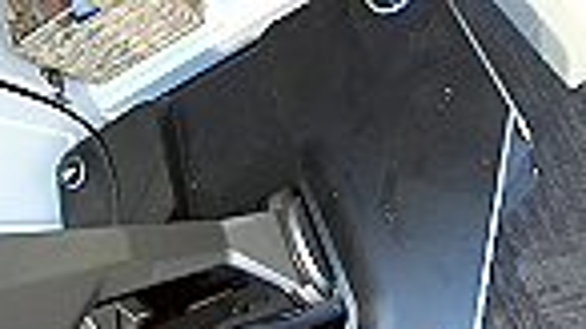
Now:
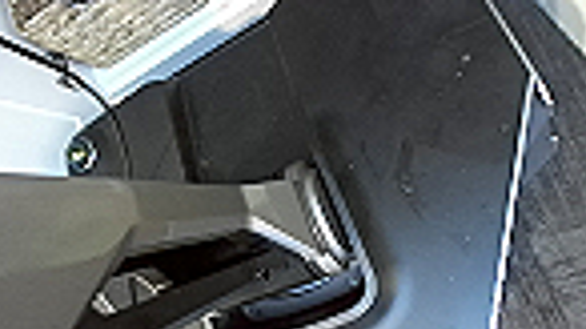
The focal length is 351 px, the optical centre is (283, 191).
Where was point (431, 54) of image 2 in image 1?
[416, 86]
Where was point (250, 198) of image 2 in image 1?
[230, 234]
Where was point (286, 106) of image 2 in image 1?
[275, 131]
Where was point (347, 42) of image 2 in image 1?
[335, 71]
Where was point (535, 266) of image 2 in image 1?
[522, 294]
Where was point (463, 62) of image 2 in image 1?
[446, 95]
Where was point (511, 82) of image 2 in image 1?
[492, 117]
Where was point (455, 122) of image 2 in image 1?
[438, 154]
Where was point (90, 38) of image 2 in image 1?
[86, 54]
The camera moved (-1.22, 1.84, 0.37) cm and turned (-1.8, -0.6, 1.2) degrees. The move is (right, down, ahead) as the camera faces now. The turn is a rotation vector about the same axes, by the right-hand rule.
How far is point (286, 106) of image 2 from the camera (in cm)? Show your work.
Same point in image 1: (275, 131)
Lens distortion: small
Without the rotation = (275, 131) rotated by (1.8, 0.6, -1.2) degrees = (277, 120)
Disparity in y = 120 − 106 = 14 px
Pixels from centre = 120 − 191 = -71 px
Depth = (focal length × move down − pixels from centre × move ahead) / disparity = (351 × 1.84 − (-71) × 0.37) / 14 = (645.84 − (-26.27)) / 14 = 672.11 / 14 = 48.0 cm
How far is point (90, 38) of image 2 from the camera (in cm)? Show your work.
Same point in image 1: (86, 54)
Lens distortion: small
Without the rotation = (86, 54) rotated by (1.8, 0.6, -1.2) degrees = (85, 46)
Disparity in y = 46 − 38 = 8 px, too small to triangulate
Depth ≈ 71.0 cm
